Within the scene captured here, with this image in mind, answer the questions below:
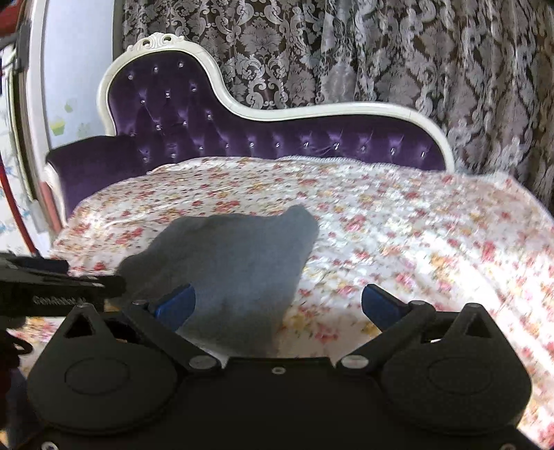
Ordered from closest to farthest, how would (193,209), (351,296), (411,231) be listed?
(351,296) → (411,231) → (193,209)

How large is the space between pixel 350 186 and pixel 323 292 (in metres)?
0.349

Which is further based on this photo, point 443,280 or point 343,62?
point 343,62

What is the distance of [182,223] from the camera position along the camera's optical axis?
35.2 centimetres

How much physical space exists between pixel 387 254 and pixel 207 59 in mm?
871

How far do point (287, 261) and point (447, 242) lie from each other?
269 mm

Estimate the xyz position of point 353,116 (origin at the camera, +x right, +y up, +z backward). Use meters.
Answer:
(0.221, 0.338, -0.715)

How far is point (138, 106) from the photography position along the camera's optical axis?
740 mm

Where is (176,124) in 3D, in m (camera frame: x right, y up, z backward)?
(-0.366, 0.363, -0.810)

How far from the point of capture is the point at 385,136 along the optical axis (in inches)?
27.45

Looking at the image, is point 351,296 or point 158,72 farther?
point 158,72

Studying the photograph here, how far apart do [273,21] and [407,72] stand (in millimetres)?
470

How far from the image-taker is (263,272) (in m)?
0.255

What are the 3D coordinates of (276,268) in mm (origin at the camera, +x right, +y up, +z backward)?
(-4, -42, -262)

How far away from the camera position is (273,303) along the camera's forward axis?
225mm

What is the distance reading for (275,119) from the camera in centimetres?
79.7

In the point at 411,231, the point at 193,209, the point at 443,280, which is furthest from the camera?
the point at 193,209

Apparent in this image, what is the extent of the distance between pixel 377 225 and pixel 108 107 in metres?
0.918

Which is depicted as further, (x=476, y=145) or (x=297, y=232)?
(x=476, y=145)

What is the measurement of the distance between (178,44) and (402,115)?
833 mm

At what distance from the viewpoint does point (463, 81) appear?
52.6 centimetres

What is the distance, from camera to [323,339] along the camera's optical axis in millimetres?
215

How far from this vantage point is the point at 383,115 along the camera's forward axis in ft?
2.257
